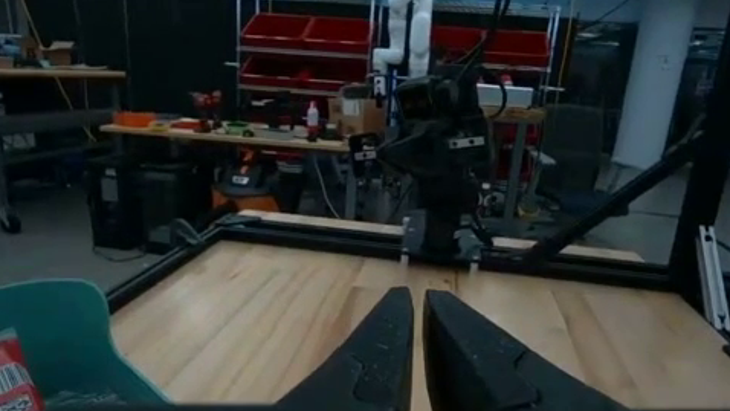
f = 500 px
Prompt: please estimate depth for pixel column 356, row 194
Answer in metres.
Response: 3.225 metres

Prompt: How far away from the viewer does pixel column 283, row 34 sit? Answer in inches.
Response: 168.6 inches

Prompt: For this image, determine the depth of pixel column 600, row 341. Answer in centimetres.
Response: 57.7 centimetres

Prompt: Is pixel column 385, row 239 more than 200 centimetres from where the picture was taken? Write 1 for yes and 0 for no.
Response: 0

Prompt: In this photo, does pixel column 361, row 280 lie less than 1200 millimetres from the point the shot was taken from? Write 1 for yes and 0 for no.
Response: 1

